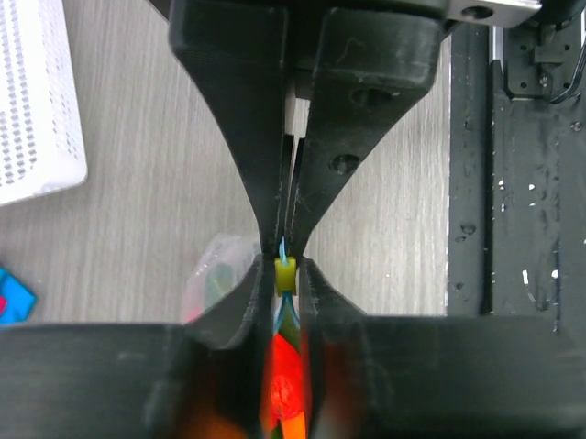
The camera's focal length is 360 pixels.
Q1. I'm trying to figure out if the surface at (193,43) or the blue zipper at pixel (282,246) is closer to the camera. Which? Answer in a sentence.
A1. From the camera's viewpoint, the closer of the surface at (193,43) and the blue zipper at pixel (282,246) is the surface at (193,43).

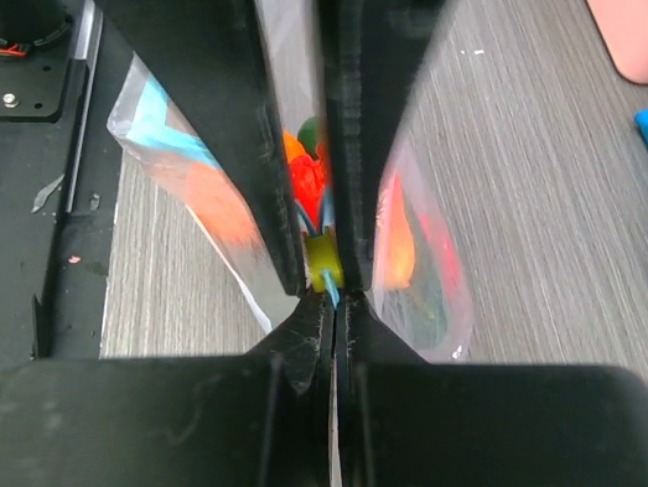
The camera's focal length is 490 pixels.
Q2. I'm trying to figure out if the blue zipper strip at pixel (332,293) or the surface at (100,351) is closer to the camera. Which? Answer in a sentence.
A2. From the camera's viewpoint, the closer of the blue zipper strip at pixel (332,293) and the surface at (100,351) is the blue zipper strip at pixel (332,293).

